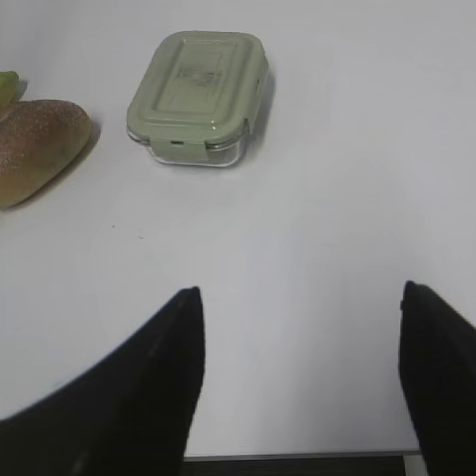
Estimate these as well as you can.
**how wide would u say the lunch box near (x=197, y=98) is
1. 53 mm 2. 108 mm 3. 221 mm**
2.

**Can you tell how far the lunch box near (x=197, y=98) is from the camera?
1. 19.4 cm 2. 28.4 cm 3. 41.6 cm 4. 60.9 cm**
3.

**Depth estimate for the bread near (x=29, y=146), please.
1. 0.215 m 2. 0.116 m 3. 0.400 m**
3.

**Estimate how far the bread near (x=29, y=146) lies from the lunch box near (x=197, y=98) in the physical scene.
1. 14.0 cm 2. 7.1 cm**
1.

